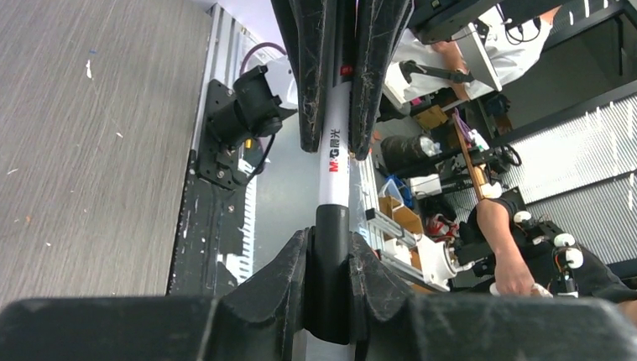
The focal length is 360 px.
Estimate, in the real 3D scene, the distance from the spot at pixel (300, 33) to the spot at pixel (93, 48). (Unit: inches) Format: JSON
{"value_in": 19.1}
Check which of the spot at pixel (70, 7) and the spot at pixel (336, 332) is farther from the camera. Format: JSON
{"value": "spot at pixel (70, 7)"}
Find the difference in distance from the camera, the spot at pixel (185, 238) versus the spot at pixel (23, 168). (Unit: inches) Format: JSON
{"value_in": 4.5}
